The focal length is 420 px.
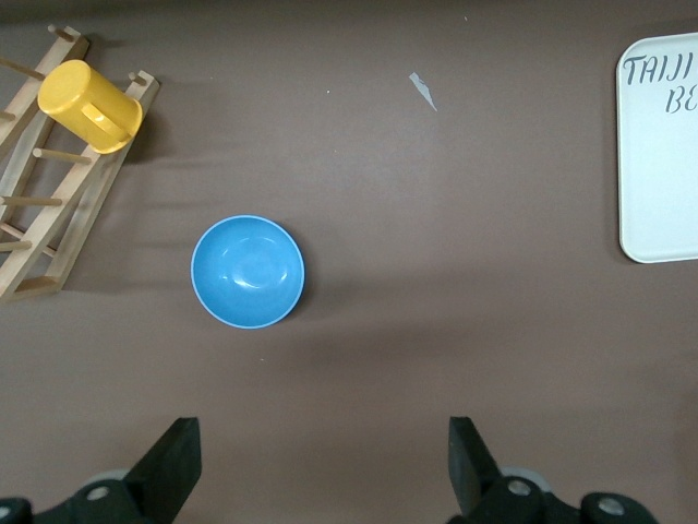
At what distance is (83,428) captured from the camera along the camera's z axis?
57.9cm

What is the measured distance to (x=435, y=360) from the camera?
21.74 inches

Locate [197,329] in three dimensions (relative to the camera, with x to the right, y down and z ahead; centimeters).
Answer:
(-20.5, 8.2, 55.7)

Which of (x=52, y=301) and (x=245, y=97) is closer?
(x=245, y=97)

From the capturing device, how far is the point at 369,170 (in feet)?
1.726

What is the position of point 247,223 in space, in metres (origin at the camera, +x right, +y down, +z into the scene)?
(-0.124, -0.051, 0.497)

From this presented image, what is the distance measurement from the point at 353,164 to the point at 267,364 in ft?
0.927

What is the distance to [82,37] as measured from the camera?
0.499 metres

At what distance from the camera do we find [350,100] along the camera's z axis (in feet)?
1.695

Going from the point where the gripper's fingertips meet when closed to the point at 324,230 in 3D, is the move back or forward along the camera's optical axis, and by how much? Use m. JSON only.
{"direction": "forward", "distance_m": 0.372}

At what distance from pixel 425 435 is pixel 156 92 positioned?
55.9 centimetres

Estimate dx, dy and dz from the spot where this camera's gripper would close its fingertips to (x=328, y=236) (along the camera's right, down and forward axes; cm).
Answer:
(-2.0, -10.1, 37.3)

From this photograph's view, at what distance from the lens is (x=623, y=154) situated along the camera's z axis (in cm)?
51.3

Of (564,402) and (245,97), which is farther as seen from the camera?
(564,402)

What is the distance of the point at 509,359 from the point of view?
549mm

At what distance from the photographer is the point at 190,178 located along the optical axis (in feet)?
1.752

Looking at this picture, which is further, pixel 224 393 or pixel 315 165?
pixel 224 393

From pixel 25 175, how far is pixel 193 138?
21.8cm

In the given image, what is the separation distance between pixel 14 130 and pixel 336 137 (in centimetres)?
37.1

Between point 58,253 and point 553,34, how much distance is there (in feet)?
2.198

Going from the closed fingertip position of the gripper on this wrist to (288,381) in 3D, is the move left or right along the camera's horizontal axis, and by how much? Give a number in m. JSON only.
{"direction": "left", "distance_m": 0.075}

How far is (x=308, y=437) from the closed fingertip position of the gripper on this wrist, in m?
0.442

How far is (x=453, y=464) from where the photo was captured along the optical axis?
0.466ft

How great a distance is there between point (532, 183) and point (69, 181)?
0.550 m

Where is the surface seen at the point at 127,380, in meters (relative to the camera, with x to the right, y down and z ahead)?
(-0.306, 0.154, 0.569)
